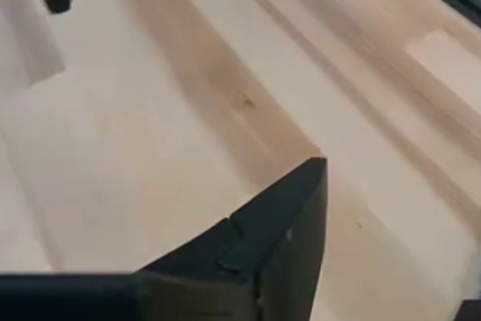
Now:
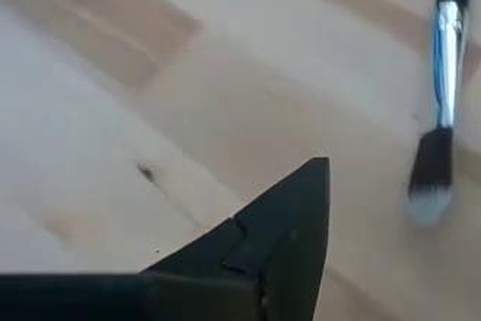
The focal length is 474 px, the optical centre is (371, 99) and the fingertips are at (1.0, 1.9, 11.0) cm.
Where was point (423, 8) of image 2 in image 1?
out of view
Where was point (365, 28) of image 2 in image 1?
[438, 203]
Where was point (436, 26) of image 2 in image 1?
out of view
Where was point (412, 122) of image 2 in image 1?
[456, 283]
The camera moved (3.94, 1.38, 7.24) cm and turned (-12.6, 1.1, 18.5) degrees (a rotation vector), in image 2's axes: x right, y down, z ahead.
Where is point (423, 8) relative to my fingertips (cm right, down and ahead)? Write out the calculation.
In image 1: out of view, so can't triangulate
Depth by eye ≈ 17.8 cm
Right of the camera = (x - centre x) × depth / focal length = (423 - 371) × 17.8 / 474 = 2.0 cm
Down from the camera = (y - centre y) × depth / focal length = (8 - 99) × 17.8 / 474 = -3.4 cm
From the fingertips = (right, down, depth) - fingertips = (2.0, -3.4, 17.8) - (1.0, 1.9, 11.0) = (1.0, -5.3, 6.8) cm
Between the fingers? no
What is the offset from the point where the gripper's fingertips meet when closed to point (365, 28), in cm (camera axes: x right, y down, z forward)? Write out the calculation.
In image 1: (438, 203)
Lens distortion: small
With the camera's turn undone = (438, 203) rotated by (12.6, -1.1, -18.5) degrees = (440, 74)
Shift in x = 440 - 365 = 75 px
Pixels from centre = 440 - 371 = 69 px
Depth = (focal length × move right - pixels from centre × move ahead) / shift = (474 × 3.94 - 69 × 7.24) / 75 = (1867.56 - 499.56) / 75 = 1368 / 75 = 18.2 cm
Right of the camera = (x - centre x) × depth / focal length = (365 - 371) × 18.2 / 474 = -0.2 cm
Down from the camera = (y - centre y) × depth / focal length = (28 - 99) × 18.2 / 474 = -2.7 cm
From the fingertips = (right, down, depth) - fingertips = (-0.2, -2.7, 18.2) - (1.0, 1.9, 11.0) = (-1.2, -4.6, 7.2) cm
Between the fingers? no
